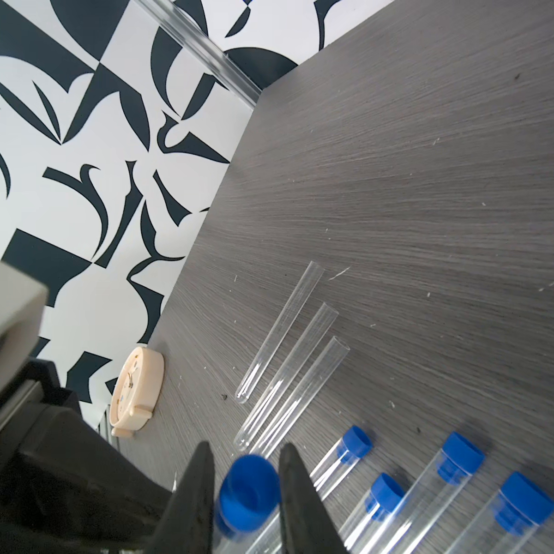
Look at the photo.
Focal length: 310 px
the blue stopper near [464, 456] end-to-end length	22 millimeters.
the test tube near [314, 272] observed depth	312 millimeters.
